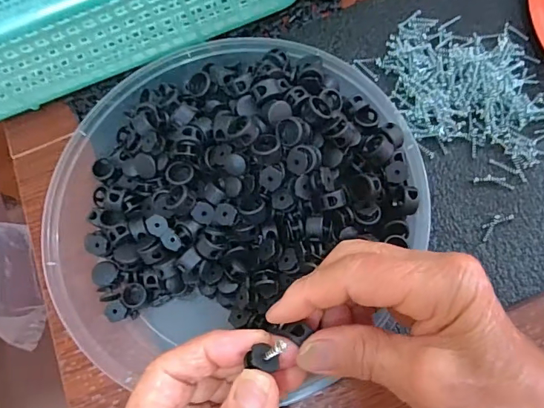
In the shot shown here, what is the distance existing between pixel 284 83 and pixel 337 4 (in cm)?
11.8

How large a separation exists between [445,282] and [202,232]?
0.507 ft

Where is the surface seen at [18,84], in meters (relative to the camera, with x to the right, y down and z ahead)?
(-0.177, -0.082, 0.344)

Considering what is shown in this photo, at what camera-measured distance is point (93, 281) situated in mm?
302

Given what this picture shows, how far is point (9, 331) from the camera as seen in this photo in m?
0.371

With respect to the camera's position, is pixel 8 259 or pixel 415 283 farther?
pixel 8 259

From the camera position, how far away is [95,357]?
264 mm

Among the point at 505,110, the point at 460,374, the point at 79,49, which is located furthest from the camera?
the point at 79,49

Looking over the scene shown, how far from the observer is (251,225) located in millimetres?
268

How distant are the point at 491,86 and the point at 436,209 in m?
0.092

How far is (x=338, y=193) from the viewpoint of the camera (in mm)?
257

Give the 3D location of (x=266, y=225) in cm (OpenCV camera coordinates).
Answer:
(-0.2, 1.4, 27.4)

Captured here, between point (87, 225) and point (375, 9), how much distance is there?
0.264 m

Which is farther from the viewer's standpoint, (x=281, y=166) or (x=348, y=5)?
(x=348, y=5)

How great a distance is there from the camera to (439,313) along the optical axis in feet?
0.522

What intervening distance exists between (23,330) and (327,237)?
0.929 feet

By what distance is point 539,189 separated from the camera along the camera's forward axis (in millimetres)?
278

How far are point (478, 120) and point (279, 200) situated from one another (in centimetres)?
15.0

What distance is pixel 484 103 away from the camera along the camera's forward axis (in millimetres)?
295

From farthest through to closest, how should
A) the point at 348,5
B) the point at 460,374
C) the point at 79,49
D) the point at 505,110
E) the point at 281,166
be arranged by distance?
1. the point at 348,5
2. the point at 79,49
3. the point at 505,110
4. the point at 281,166
5. the point at 460,374

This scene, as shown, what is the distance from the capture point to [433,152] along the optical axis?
0.299 m

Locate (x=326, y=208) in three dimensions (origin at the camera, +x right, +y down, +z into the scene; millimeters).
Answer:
(33, 4, 257)

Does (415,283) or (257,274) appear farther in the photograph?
(257,274)
